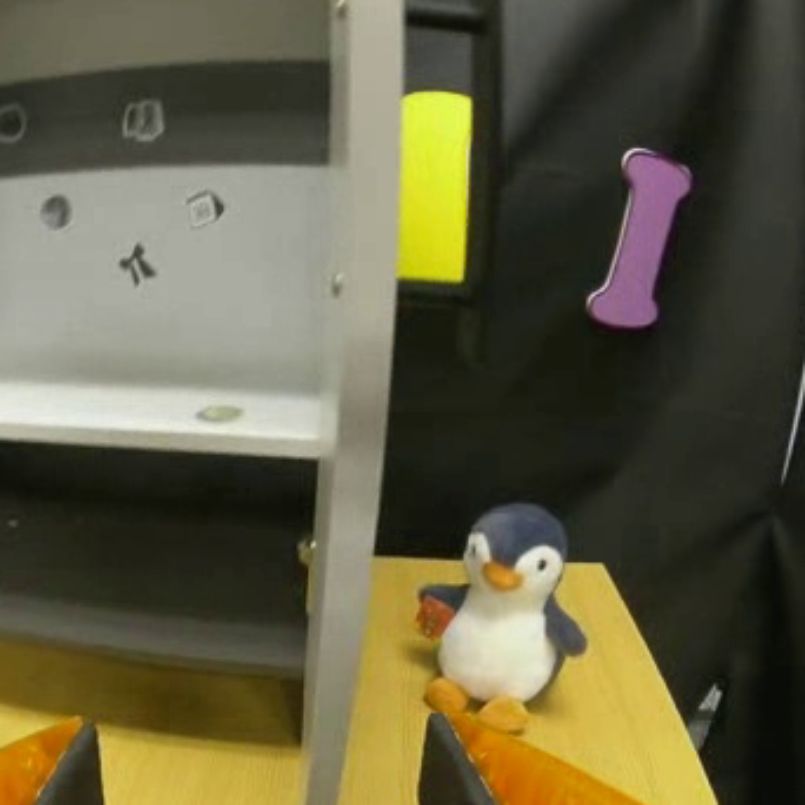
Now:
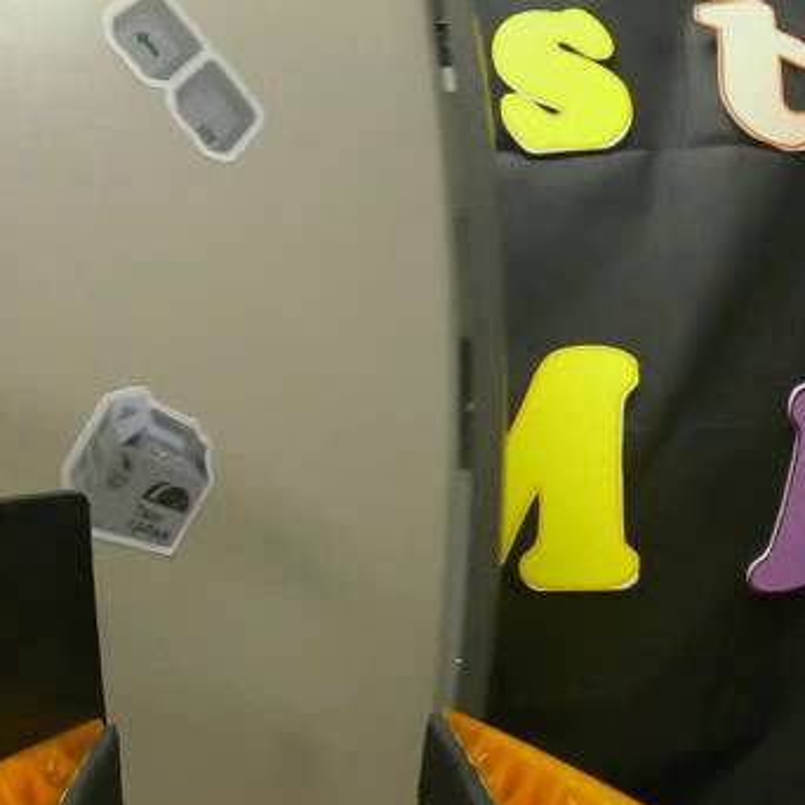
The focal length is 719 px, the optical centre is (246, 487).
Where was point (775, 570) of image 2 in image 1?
[613, 306]
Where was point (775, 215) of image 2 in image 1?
[619, 15]
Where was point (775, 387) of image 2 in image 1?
[610, 147]
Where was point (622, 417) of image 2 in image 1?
[470, 151]
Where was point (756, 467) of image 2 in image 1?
[594, 213]
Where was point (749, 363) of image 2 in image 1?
[586, 125]
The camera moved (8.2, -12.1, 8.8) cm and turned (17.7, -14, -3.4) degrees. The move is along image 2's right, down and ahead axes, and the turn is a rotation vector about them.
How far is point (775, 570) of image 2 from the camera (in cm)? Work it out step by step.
Match in image 1: (613, 306)
Lens distortion: too large to triangulate
Depth ≈ 64.8 cm
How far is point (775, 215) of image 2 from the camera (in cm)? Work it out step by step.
Match in image 1: (619, 15)
Lens distortion: too large to triangulate
Depth ≈ 57.4 cm
